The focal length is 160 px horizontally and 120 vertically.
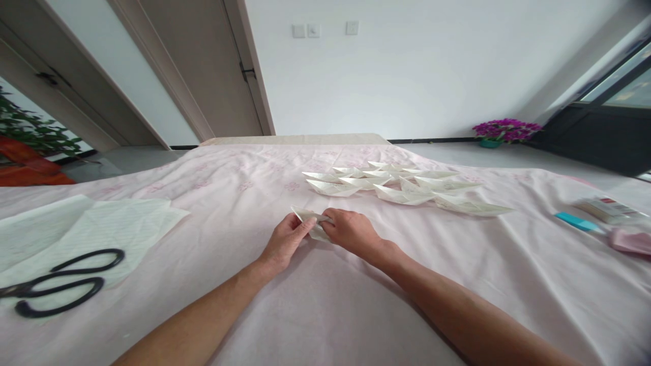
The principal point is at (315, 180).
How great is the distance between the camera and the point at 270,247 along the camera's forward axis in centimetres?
25.5

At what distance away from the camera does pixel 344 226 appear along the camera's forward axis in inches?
10.46

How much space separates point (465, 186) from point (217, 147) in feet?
3.35

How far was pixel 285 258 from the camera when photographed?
25.3cm

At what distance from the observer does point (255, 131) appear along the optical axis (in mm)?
1925

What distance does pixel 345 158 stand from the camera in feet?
2.15

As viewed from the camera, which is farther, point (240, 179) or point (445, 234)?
point (240, 179)

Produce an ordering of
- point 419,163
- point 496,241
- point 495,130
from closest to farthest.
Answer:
point 496,241, point 419,163, point 495,130

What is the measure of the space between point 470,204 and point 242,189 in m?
0.60

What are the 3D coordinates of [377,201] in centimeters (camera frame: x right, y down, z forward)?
(17.0, 7.7, 43.4)

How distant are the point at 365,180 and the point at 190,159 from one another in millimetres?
694

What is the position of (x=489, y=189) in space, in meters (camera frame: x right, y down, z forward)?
(0.513, 0.034, 0.467)

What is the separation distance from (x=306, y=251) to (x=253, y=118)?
2007 mm

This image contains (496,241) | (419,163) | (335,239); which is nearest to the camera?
(335,239)

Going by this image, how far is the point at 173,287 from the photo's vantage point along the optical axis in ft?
0.87

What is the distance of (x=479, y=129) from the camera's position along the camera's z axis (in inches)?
70.18

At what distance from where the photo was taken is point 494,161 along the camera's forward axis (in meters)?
1.93

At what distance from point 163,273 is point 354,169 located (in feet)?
1.78

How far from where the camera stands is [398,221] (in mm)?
372

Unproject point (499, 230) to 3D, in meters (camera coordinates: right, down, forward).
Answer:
(0.407, 0.145, 0.350)

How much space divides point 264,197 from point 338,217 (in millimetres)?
261

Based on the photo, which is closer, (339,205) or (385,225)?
(385,225)

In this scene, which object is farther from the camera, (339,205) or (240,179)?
(240,179)
